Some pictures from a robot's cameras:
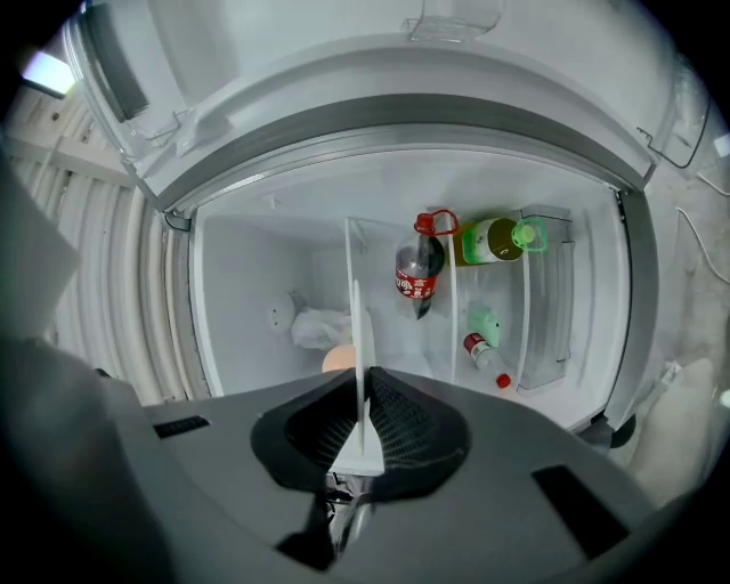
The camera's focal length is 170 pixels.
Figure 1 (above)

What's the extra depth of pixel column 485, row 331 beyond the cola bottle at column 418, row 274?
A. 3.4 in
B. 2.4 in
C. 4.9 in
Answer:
A
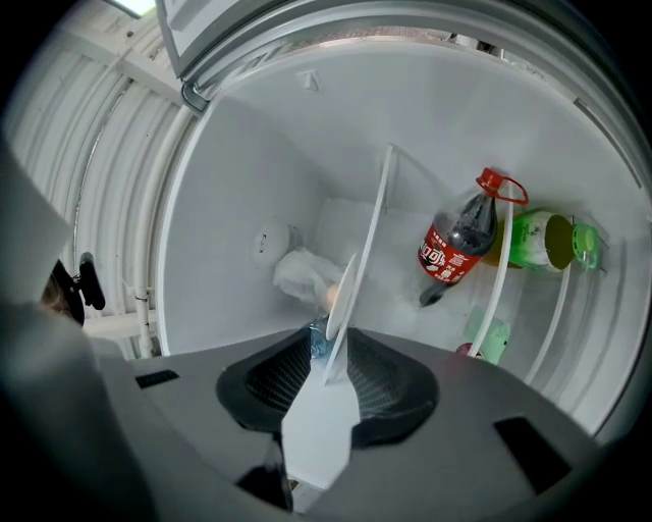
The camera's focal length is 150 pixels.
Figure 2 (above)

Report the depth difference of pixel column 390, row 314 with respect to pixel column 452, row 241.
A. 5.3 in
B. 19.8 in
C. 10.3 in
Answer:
C
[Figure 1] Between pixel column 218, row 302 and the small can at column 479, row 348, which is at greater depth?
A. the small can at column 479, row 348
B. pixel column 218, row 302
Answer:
A
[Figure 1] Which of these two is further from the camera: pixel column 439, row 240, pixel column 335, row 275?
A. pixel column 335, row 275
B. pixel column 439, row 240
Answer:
A
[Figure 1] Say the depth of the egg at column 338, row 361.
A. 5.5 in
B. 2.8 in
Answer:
A
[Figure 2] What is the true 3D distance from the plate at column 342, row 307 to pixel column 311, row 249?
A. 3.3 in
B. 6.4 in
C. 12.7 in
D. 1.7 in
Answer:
C
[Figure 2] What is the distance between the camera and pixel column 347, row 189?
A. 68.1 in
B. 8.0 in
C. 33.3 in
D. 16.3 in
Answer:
D
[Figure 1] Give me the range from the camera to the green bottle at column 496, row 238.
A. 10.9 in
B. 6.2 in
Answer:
A
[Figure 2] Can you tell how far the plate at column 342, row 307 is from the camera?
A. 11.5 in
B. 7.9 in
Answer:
B
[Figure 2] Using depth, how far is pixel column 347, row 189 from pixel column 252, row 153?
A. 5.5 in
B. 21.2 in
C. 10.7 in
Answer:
C
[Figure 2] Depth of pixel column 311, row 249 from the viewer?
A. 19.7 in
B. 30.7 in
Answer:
A
